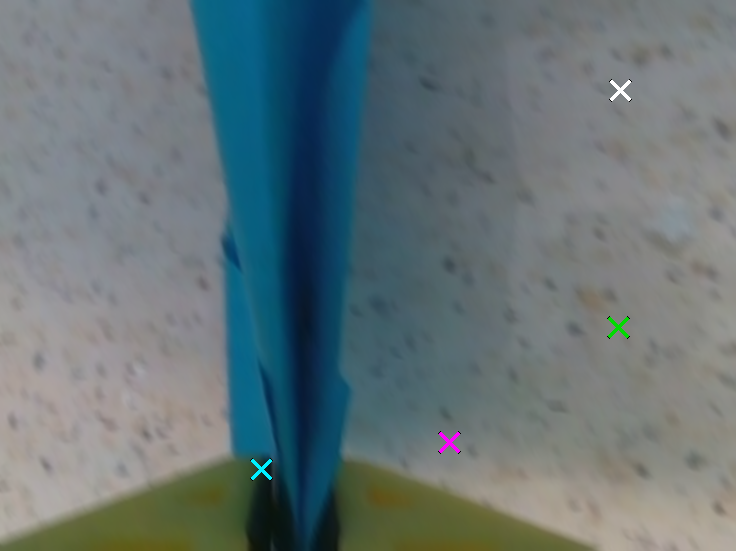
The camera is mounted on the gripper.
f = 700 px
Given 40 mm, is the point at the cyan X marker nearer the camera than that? No.
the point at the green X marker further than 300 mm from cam No.
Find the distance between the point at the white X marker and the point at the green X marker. Approx. 44 mm.
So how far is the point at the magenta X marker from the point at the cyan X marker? Approx. 67 mm.
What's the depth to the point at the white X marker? Approx. 134 mm.
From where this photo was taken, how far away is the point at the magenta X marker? Approx. 145 mm.
